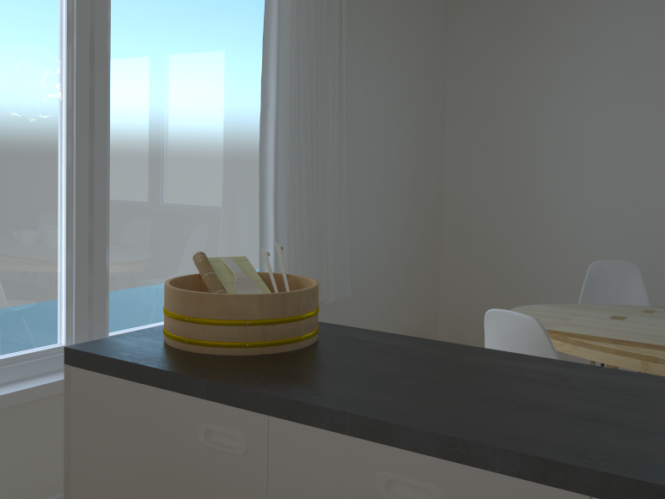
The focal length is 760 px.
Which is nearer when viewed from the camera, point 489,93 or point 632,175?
point 632,175

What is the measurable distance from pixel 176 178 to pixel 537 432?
259 cm

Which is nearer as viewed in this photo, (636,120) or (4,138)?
(4,138)

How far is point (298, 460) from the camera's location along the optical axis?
4.62ft

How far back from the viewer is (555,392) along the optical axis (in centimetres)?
147

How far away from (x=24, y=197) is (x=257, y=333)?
1.59m

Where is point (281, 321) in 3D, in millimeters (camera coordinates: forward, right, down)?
(1744, -115, 163)

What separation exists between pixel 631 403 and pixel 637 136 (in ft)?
12.4

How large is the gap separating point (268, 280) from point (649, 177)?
3.52 metres

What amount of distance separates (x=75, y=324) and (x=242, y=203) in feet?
3.69

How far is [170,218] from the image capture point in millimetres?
3522

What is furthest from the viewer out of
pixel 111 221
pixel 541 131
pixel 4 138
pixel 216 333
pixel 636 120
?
pixel 541 131

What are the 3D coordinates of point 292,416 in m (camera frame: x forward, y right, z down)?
(1.41, -0.07, 0.31)

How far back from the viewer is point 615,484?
1082 millimetres

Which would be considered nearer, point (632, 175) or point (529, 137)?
point (632, 175)

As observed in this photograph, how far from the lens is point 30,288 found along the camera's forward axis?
2.97m

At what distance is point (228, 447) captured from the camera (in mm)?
1517

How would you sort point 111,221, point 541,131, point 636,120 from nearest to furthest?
1. point 111,221
2. point 636,120
3. point 541,131

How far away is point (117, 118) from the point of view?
322 centimetres

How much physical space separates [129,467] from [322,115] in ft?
9.13

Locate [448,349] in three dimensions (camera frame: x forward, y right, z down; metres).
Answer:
(1.80, 0.27, 0.24)

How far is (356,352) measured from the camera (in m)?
1.77

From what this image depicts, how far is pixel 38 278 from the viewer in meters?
2.99
